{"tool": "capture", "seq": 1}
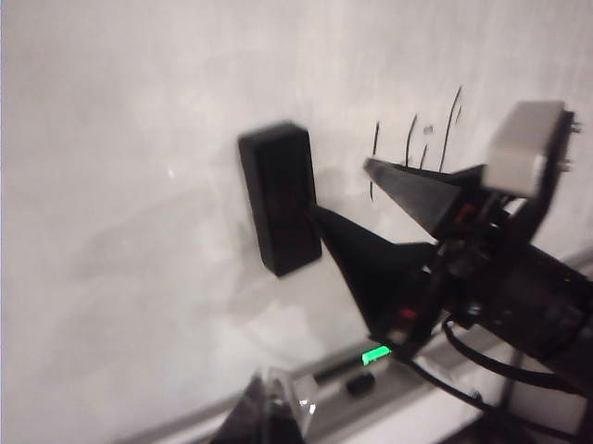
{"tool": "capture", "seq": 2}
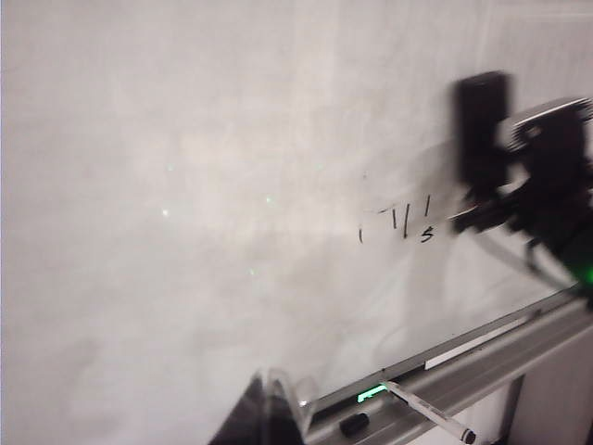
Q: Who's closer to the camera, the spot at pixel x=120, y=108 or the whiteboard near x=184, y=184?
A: The spot at pixel x=120, y=108.
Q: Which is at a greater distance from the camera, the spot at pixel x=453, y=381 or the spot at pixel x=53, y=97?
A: The spot at pixel x=453, y=381.
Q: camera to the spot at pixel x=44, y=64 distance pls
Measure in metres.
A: 0.246 meters.
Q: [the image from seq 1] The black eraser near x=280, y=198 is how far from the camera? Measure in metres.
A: 0.342 meters.
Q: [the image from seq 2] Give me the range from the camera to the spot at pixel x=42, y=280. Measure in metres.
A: 0.289 meters.
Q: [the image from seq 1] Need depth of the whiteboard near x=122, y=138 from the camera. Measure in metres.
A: 0.279 meters.
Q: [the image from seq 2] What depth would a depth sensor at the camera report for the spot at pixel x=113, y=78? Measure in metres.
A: 0.267 meters.
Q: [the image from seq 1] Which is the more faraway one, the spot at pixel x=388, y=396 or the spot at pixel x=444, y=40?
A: The spot at pixel x=388, y=396.
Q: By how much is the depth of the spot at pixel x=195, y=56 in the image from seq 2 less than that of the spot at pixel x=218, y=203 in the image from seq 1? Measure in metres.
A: 0.050 meters.
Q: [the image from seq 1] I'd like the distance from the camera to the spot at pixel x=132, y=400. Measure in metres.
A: 0.375 meters.
